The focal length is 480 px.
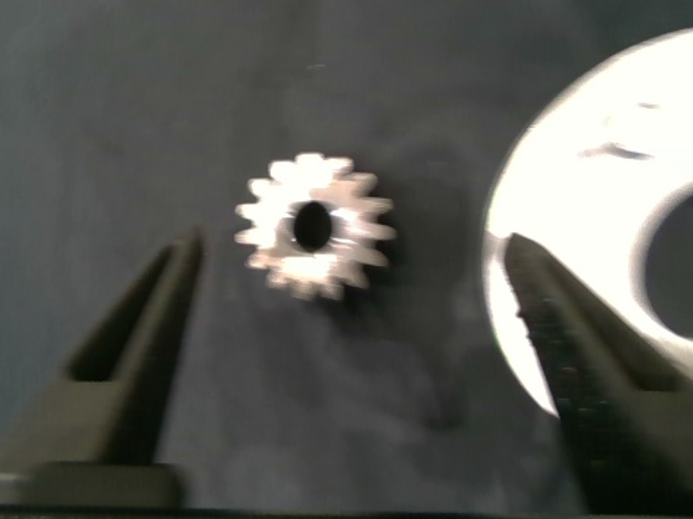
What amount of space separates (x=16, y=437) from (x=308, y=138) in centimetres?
11.9

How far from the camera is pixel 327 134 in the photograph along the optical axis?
6.20 inches

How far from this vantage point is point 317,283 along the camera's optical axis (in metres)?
0.15

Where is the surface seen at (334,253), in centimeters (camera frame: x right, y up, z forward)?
(-0.4, 0.2, 14.5)

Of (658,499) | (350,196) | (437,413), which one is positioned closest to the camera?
(658,499)

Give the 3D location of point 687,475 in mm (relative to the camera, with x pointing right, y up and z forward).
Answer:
(46, -29, 68)

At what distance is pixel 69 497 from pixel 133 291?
44mm

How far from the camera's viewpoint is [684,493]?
0.07 metres

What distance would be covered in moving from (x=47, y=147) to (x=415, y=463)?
17.1cm

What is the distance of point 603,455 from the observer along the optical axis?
0.279 feet

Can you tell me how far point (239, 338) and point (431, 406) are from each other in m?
0.07

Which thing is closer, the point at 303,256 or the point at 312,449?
the point at 303,256

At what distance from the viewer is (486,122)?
0.16m

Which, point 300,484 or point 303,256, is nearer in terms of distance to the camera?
point 303,256

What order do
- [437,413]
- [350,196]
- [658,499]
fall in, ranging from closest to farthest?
[658,499]
[350,196]
[437,413]

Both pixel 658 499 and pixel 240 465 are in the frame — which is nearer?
pixel 658 499

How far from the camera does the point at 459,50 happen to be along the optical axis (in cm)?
15.4

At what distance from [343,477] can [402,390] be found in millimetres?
39

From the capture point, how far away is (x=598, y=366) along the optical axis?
8.7cm

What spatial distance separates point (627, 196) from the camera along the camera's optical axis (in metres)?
0.16

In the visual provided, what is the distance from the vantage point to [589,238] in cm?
15.7

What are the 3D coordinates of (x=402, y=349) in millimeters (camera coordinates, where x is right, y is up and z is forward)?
(19, -31, 166)

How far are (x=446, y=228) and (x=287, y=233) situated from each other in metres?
0.05
